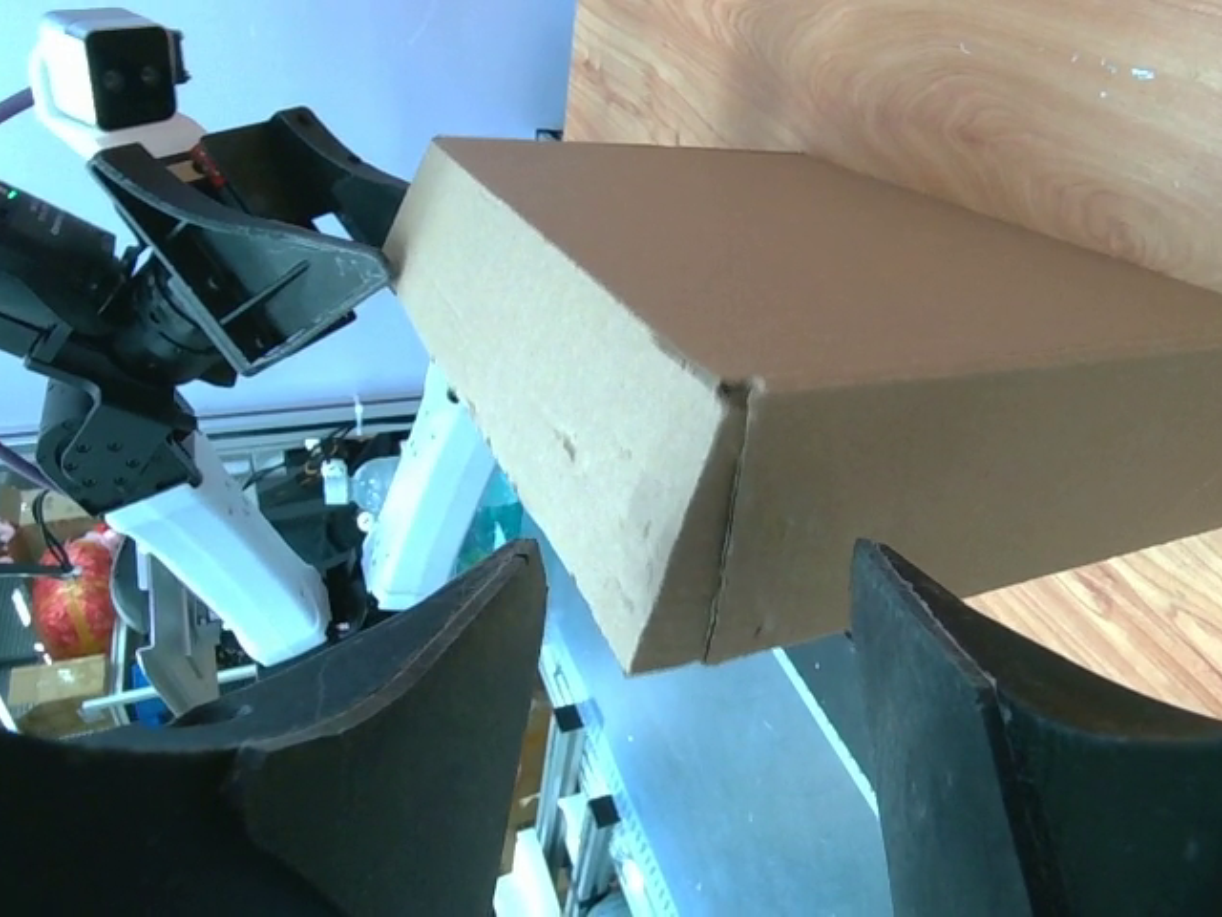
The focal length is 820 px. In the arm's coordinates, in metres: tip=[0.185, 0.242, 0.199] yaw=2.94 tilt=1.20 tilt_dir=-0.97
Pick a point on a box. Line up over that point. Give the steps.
Box: pixel (779, 362)
Spot straight below the gripper: (787, 533)
Error right in the picture ≈ 0.000 m
Error up in the picture ≈ 0.034 m
Picture right, in the arm's axes = (cos(yaw), sin(yaw)) = (cos(2.94), sin(2.94)) = (-0.980, 0.200)
Picture up, in the arm's axes = (-sin(yaw), cos(yaw)) = (-0.200, -0.980)
Move = error right × picture right + error up × picture up = 0.000 × (-0.980, 0.200) + 0.034 × (-0.200, -0.980) = (-0.007, -0.033) m
Goal = tip + move = (0.185, 0.242) + (-0.007, -0.033) = (0.178, 0.209) m
Length of the move = √((-0.007)² + (-0.033)²) = 0.034 m
Already lined up (within 0.02 m)? 0.034 ≥ 0.02, so no
